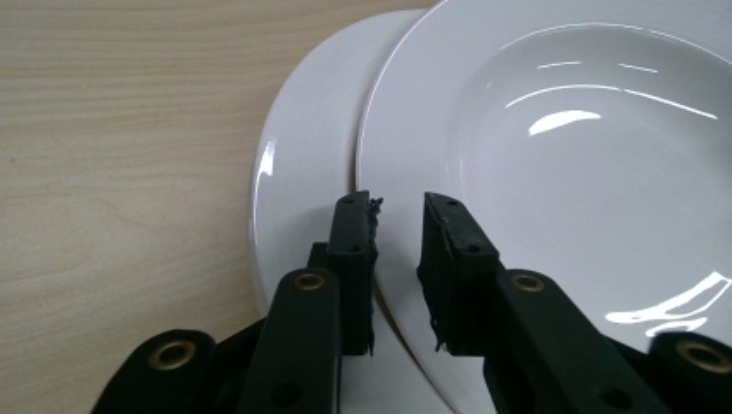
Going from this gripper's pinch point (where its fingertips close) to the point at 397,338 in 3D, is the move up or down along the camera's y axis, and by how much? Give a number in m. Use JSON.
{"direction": "down", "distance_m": 0.025}

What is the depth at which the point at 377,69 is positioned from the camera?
0.418 ft

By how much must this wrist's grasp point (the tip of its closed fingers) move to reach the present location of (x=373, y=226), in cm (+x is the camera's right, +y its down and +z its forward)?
(-0.8, -0.2, -2.1)

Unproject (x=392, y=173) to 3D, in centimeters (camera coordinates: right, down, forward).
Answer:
(0.8, -1.0, 11.0)

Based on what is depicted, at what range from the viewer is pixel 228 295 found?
0.131 meters

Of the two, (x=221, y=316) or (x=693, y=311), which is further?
(x=693, y=311)

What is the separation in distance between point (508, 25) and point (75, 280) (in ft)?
0.619

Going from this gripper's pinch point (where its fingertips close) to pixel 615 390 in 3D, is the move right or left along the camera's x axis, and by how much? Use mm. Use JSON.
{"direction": "right", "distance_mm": 21}

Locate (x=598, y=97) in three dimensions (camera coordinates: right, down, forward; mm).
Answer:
(111, -52, 176)

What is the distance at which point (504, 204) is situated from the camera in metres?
0.151

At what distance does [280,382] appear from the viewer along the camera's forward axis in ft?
0.163

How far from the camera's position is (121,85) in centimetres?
15.6

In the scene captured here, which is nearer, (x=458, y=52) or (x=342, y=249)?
(x=342, y=249)

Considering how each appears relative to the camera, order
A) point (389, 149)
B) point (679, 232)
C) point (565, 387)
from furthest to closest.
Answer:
point (679, 232) → point (389, 149) → point (565, 387)

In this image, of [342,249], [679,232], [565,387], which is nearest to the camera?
[565,387]

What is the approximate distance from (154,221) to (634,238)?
0.641ft

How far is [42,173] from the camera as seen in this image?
0.131 meters

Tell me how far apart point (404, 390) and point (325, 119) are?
73 millimetres

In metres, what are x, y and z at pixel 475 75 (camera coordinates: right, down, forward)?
(0.044, -0.052, 0.147)

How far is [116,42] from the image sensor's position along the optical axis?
0.165m

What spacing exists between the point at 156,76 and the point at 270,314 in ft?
0.481

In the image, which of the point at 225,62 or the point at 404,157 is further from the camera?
the point at 225,62

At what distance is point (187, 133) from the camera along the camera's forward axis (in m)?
0.155

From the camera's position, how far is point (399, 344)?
0.087m

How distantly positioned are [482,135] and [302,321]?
0.406 feet

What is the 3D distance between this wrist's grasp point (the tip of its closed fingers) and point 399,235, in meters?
0.012

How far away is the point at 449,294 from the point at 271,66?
155mm
